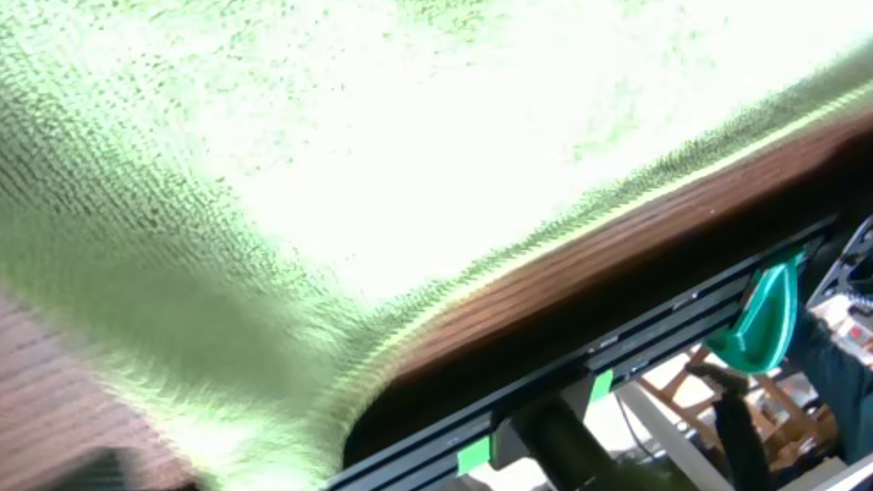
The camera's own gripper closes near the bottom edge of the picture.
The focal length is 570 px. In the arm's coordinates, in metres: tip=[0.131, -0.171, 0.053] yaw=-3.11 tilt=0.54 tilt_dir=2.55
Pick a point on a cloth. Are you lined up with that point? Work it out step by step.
Cloth: pixel (242, 152)
Where the gripper would land: (235, 244)
Error right in the picture ≈ 0.005 m
Error up in the picture ≈ 0.025 m
Picture right, in the arm's axes = (cos(yaw), sin(yaw)) = (cos(-3.11), sin(-3.11)) = (-1.000, -0.032)
Picture up, in the arm's axes = (-sin(yaw), cos(yaw)) = (0.032, -1.000)
Move = error right × picture right + error up × picture up = 0.005 × (-1.000, -0.032) + 0.025 × (0.032, -1.000) = (-0.004, -0.025) m
Goal = tip + move = (0.131, -0.171) + (-0.004, -0.025) = (0.127, -0.196) m
Length of the move = √((-0.004)² + (-0.025)²) = 0.025 m
Lined up (within 0.02 m)? 0.025 ≥ 0.02, so no
